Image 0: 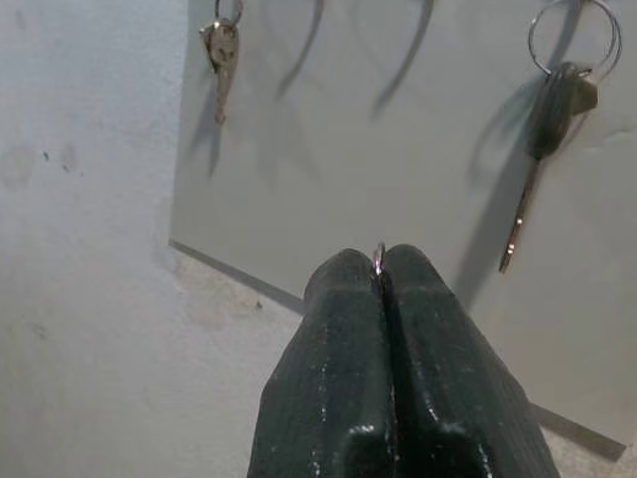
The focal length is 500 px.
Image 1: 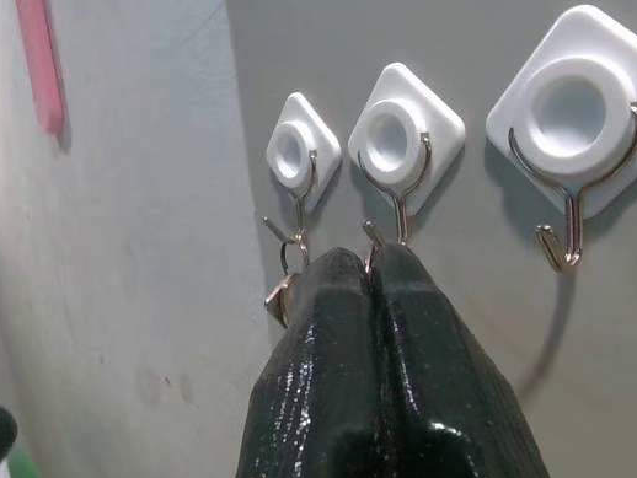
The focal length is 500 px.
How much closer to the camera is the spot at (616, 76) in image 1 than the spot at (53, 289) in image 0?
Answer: 357 mm
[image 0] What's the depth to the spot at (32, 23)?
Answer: 424 mm
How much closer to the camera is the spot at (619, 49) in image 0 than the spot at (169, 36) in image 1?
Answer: 128 mm
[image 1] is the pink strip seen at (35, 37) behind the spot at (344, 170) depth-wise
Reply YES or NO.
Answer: YES
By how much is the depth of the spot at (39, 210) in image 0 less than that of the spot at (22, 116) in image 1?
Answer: 258 mm
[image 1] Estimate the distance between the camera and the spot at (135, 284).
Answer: 452 mm
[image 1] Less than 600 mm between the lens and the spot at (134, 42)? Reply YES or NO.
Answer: YES
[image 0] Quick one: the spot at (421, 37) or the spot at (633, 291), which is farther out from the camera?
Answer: the spot at (421, 37)
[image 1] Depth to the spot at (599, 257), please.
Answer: 124 mm
